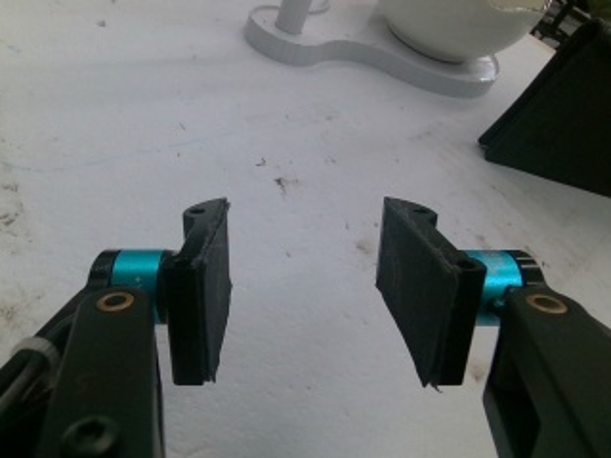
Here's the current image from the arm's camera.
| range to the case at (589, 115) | 10.6 in |
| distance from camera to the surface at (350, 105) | 10.9 in |
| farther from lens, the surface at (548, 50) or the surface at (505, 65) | The surface at (548, 50) |
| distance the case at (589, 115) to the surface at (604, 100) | 0.4 in |
